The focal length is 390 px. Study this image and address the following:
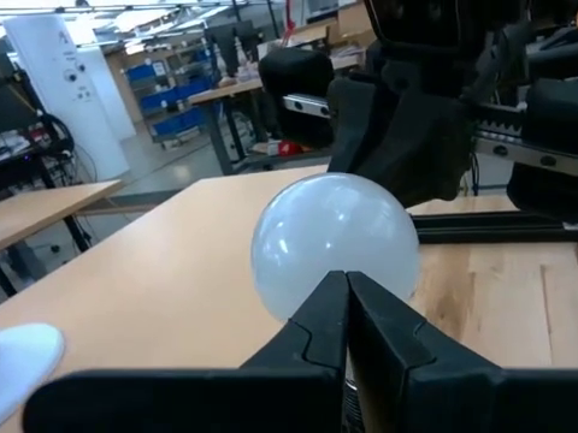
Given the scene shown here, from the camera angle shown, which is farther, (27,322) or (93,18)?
(93,18)

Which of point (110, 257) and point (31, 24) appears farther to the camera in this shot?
point (31, 24)

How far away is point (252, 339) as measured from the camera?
54.3 cm

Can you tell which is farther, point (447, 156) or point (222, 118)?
point (222, 118)

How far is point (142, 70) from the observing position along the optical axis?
568.8 centimetres

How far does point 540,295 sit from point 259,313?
0.383 m

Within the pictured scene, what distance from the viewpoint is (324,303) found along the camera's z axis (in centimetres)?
8.1

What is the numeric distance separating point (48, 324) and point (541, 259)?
0.843m

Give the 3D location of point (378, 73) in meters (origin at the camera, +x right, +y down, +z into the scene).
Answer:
(0.046, -0.073, 0.198)

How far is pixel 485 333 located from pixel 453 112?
1.193 feet

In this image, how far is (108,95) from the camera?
17.869ft

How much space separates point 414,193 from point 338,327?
0.137m

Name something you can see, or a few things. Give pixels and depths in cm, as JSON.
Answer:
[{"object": "globe", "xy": [334, 245], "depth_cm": 13.2}]

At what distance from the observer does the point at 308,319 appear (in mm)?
74

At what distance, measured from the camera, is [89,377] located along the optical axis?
0.113ft

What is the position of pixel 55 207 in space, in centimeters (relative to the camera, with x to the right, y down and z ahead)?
(-85.5, -3.3, 147.5)

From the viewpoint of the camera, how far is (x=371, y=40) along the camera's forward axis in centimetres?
231.3

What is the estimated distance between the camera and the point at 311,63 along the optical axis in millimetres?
221
